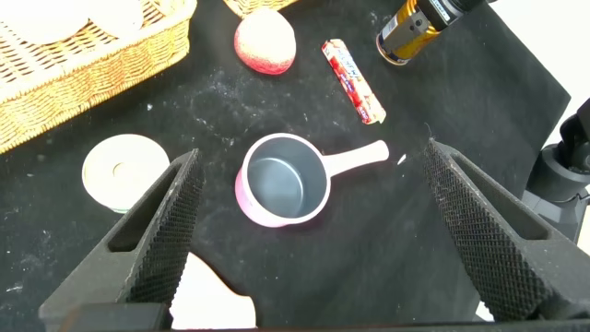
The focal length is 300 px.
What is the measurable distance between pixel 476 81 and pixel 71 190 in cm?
61.8

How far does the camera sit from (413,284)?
1.149 feet

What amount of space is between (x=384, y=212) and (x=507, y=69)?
449mm

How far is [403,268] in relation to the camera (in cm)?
35.2

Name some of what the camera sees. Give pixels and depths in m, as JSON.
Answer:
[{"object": "saucepan", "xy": [280, 180], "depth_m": 0.334}]

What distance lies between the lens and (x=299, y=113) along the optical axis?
1.221 ft

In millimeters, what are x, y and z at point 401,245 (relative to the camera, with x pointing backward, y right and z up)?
(-363, 137, -99)

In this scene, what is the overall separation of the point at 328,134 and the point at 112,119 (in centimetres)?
24.0

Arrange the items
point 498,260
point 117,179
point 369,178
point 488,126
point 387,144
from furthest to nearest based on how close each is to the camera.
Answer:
point 488,126
point 387,144
point 369,178
point 117,179
point 498,260

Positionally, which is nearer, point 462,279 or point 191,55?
point 191,55

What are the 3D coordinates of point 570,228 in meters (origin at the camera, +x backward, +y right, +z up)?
(-0.509, 0.485, -0.109)

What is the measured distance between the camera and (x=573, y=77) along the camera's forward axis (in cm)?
64.4

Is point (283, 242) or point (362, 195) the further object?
point (362, 195)

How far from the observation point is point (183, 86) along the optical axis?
0.328 metres

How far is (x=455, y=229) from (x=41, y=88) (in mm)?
287

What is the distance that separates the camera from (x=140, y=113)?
0.991 ft

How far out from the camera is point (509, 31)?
634mm

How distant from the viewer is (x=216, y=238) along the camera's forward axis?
0.951ft
